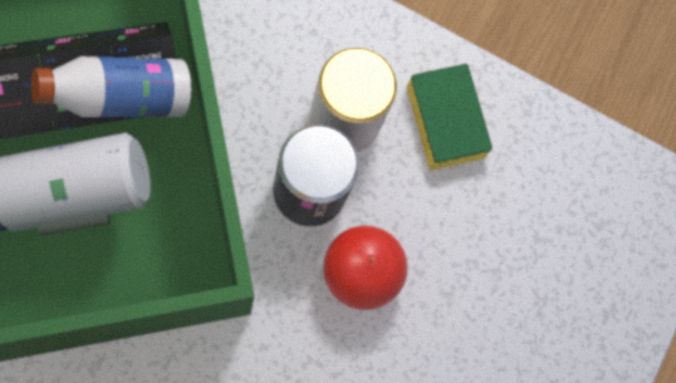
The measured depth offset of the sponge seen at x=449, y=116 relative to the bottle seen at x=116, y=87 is 15.0 centimeters.
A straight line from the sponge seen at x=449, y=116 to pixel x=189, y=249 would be 29.1 centimeters long.
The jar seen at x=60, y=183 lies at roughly 93.3 centimeters from the camera.
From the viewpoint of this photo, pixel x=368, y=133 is 103.1 centimeters away.
